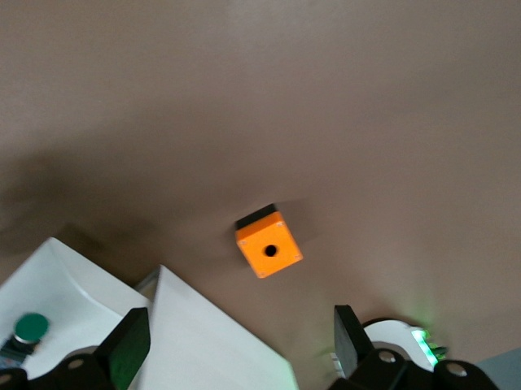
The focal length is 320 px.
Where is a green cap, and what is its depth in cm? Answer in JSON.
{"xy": [31, 327], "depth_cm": 41.4}
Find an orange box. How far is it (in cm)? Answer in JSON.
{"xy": [266, 244], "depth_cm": 46.3}
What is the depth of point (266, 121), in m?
0.45
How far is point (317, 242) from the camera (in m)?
0.55
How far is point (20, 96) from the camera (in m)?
0.39
